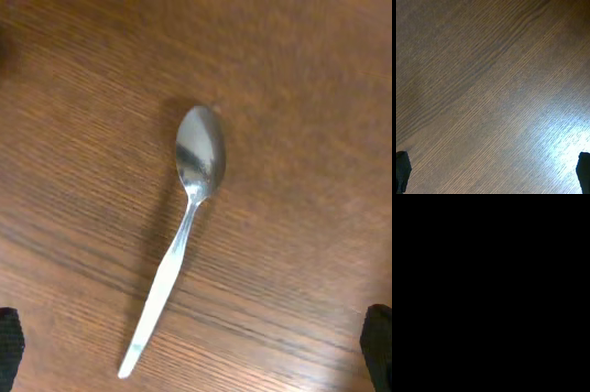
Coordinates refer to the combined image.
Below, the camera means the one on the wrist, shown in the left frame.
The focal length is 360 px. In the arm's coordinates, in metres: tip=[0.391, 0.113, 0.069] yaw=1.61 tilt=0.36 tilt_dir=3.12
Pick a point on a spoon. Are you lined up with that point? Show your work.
Spoon: pixel (198, 165)
Going straight down, the gripper lands at: (188, 252)
Error right in the image ~ 0.005 m
Error up in the image ~ 0.042 m
Image right, in the arm's axes = (cos(yaw), sin(yaw)) = (cos(1.61), sin(1.61)) = (-0.039, 0.999)
Image up, in the arm's axes = (-sin(yaw), cos(yaw)) = (-0.999, -0.039)
Move = error right * image right + error up * image up = 0.005 * (-0.039, 0.999) + 0.042 * (-0.999, -0.039) = (-0.042, 0.003) m
New position = tip + move = (0.391, 0.113) + (-0.042, 0.003) = (0.349, 0.116) m
Distance to move = sqrt((-0.042)**2 + 0.003**2) = 0.042 m
Lined up (within 0.02 m)? 0.042 >= 0.02, so no
